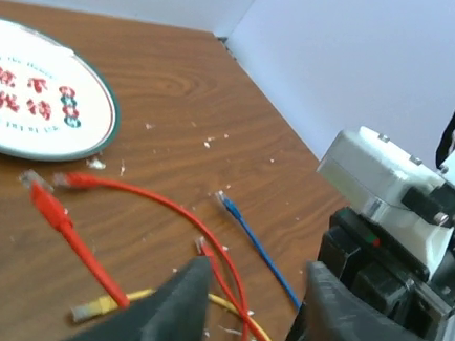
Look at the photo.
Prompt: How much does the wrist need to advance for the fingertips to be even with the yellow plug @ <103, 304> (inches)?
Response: 3.2

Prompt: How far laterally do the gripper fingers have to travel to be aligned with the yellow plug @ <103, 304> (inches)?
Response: 5.4 left

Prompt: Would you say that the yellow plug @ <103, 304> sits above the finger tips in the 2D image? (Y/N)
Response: N

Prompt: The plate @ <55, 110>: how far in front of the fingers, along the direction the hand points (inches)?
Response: 11.3

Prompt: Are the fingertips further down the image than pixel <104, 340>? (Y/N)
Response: N

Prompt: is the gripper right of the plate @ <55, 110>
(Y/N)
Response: Y

